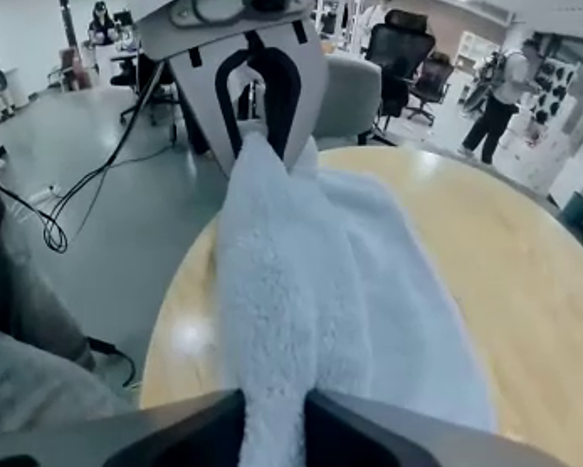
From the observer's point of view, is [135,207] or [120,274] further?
[135,207]

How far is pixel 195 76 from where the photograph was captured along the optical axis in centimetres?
14.2

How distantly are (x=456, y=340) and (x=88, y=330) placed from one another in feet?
3.986

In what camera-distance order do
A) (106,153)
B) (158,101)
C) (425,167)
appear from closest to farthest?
(425,167), (106,153), (158,101)

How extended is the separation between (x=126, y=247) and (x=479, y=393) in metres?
1.411

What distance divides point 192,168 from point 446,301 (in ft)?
5.782

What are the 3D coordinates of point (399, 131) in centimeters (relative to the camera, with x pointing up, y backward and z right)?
(133.4, -311.3, 138.3)

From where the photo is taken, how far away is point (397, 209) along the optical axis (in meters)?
0.232

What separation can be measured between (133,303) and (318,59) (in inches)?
44.46

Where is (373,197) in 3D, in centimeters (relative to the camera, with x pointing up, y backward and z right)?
(3.5, -23.4, 7.7)

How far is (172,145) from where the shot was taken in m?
1.877

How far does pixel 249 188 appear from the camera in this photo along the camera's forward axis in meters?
0.157

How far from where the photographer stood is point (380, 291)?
17.3 cm

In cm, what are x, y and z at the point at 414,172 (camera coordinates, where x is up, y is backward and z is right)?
(8.1, -31.2, 15.7)

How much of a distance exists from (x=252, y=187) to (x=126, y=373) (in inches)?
37.71

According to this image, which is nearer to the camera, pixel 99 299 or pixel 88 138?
pixel 99 299

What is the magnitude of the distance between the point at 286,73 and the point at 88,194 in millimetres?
1833

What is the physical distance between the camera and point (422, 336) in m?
0.152

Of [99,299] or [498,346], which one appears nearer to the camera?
[498,346]

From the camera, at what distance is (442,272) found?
19.8 cm

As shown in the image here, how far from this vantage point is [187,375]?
115 millimetres

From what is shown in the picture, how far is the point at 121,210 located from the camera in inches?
52.46

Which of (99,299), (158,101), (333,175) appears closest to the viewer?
(333,175)
